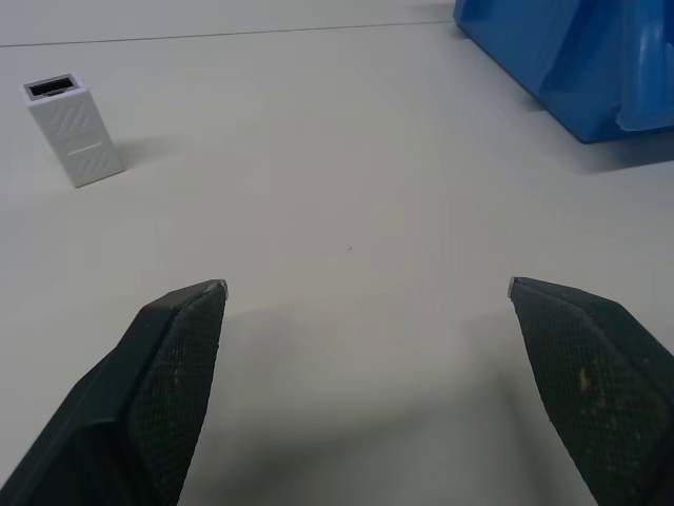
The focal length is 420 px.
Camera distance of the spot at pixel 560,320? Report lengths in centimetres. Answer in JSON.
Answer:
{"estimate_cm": 7.9}
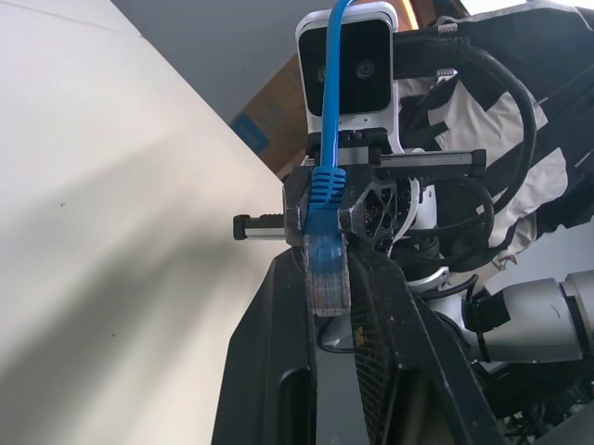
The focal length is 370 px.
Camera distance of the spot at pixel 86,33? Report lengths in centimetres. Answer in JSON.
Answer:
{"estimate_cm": 42.7}
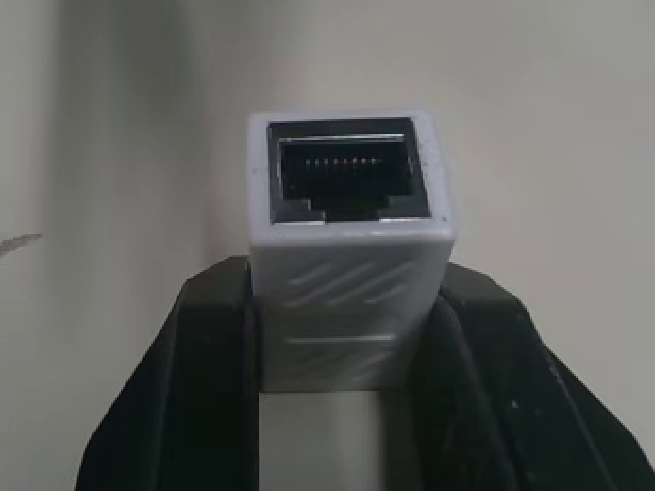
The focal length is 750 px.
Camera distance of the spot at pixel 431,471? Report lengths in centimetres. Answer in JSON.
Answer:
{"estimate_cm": 8.5}
